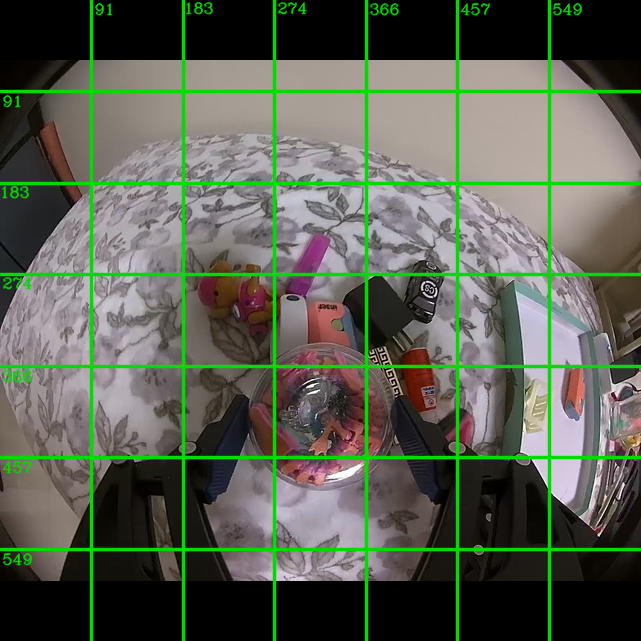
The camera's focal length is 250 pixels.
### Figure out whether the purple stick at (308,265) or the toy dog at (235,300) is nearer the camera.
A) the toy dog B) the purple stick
A

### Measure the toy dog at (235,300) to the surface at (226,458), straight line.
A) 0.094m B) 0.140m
B

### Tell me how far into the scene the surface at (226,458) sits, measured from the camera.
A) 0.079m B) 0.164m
A

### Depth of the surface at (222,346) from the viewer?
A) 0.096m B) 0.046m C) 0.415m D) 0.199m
D

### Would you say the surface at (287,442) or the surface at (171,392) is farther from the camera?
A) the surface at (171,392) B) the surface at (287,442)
A

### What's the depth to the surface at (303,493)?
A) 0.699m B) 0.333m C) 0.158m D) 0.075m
C

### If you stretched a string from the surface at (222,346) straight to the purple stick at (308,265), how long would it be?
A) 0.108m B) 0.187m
A

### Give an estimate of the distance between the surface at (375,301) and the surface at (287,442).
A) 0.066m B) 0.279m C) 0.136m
C

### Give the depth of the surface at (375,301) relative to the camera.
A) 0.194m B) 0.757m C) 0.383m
A

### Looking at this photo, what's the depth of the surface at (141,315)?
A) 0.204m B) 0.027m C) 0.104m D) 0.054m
A

